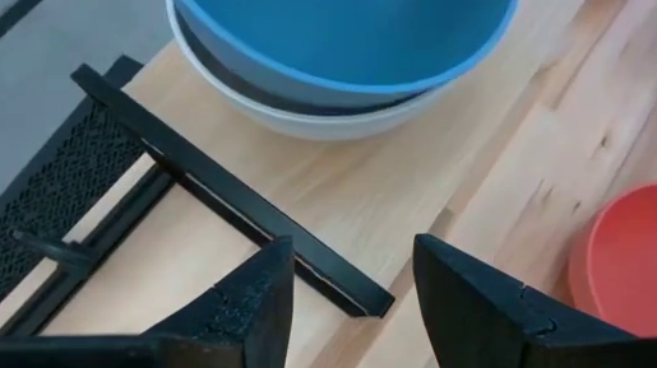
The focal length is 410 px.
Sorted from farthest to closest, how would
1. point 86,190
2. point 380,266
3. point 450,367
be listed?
point 86,190 → point 380,266 → point 450,367

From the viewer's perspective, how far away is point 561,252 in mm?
376

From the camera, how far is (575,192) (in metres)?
0.396

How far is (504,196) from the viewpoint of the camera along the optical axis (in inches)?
15.49

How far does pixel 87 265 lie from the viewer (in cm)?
34.5

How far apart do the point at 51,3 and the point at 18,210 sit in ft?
3.776

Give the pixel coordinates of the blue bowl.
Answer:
(338, 13)

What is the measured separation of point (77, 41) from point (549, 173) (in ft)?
5.033

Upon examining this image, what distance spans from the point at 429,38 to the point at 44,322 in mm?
378

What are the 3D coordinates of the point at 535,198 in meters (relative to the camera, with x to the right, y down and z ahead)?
(0.195, 0.013, 0.394)

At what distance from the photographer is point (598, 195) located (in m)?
0.395

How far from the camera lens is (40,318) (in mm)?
339

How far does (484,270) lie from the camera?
83 mm

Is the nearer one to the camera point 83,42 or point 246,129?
point 246,129

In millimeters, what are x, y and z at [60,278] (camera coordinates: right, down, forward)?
(-230, 81, 344)

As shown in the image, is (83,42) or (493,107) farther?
(83,42)

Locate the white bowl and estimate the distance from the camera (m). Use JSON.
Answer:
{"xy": [313, 121], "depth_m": 0.175}

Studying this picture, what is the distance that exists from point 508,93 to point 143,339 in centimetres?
26.5

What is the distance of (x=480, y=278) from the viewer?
7.9 centimetres
